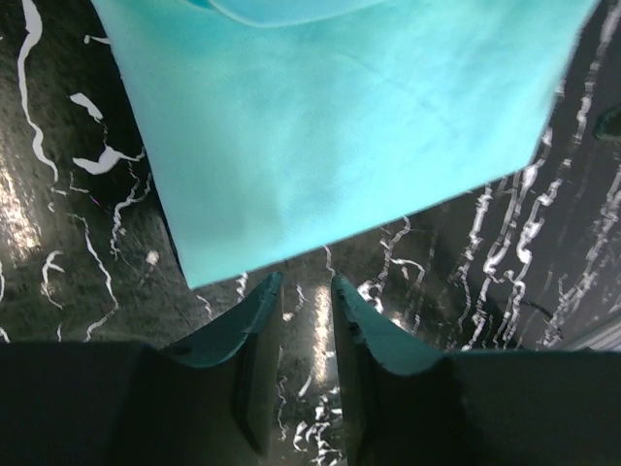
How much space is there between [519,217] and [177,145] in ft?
0.892

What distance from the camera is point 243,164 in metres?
0.166

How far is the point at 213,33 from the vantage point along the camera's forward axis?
13.2cm

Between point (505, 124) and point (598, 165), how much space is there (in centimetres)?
17.8

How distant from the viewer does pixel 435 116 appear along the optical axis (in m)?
0.198

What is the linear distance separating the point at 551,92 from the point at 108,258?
0.840 ft

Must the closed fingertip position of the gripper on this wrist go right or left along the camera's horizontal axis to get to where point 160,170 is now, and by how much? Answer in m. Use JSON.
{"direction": "left", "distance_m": 0.058}

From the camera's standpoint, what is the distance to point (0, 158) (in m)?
0.130

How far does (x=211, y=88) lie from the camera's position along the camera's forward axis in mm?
144

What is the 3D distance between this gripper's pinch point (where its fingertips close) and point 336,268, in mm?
84

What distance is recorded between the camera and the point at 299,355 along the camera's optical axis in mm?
251

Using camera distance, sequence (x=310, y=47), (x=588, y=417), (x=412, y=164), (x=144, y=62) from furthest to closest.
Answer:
(x=412, y=164) → (x=310, y=47) → (x=144, y=62) → (x=588, y=417)

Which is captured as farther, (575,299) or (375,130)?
(575,299)

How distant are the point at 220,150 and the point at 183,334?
10.1 cm

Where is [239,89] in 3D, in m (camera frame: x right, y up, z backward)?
(-0.029, 0.058, -0.149)

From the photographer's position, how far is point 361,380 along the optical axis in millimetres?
68

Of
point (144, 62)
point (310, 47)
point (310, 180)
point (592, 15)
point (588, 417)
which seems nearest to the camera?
point (588, 417)

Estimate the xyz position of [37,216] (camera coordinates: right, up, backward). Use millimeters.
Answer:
(-105, 7, -143)

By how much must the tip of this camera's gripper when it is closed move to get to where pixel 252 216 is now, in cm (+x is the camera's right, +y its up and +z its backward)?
(-2.6, 2.8, -2.8)

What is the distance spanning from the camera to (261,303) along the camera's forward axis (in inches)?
4.31

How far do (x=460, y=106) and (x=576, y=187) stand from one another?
0.661 ft

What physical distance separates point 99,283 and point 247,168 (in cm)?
8.3

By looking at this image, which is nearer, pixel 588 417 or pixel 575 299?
pixel 588 417

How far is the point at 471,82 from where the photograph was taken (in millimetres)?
195

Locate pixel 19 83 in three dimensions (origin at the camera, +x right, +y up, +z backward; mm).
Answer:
(-96, 51, -123)

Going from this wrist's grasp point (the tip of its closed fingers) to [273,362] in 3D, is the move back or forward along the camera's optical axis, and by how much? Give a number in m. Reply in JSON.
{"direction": "back", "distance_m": 0.026}

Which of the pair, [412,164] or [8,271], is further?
[412,164]
